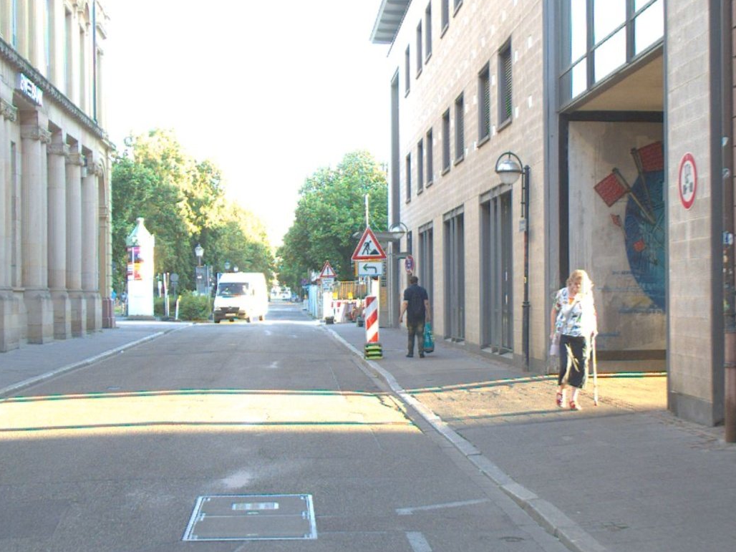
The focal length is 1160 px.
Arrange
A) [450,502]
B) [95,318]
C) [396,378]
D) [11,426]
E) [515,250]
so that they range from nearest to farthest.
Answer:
[450,502]
[11,426]
[396,378]
[515,250]
[95,318]

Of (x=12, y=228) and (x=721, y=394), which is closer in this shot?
(x=721, y=394)

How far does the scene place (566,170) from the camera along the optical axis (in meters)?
19.3

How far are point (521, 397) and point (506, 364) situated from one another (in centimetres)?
619

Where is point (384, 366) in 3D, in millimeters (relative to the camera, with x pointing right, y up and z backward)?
(338, -1770, -23612)

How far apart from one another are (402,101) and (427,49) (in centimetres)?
782

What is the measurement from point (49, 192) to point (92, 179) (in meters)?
8.33

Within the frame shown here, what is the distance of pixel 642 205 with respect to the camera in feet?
63.7

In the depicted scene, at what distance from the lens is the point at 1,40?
27913 millimetres

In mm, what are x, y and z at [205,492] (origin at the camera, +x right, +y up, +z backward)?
(-1262, -1608, -9012)

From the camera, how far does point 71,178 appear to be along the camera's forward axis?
3951 cm

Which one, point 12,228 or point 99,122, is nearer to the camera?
point 12,228

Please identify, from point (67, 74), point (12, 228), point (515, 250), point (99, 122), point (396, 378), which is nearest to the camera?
point (396, 378)

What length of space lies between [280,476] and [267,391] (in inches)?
348

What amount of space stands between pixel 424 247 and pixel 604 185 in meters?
17.0

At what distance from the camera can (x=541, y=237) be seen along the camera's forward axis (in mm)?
19787

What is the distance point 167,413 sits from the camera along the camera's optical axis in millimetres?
15186

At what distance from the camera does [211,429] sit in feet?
43.3

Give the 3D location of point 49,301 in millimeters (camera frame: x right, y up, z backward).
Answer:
(-9189, -698, -33642)

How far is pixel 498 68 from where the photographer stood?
23.6 meters

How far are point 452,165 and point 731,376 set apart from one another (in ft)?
65.4

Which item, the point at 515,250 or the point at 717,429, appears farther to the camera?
the point at 515,250

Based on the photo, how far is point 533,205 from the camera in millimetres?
20444
